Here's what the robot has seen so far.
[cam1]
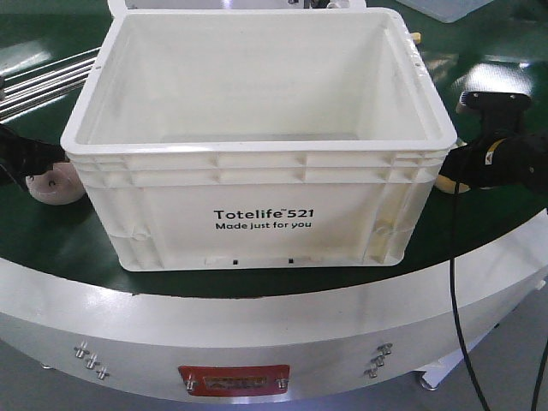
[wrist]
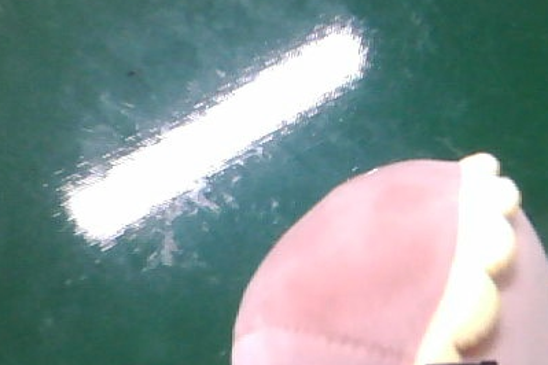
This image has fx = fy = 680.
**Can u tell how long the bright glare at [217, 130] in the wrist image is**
approximately 12.0 centimetres

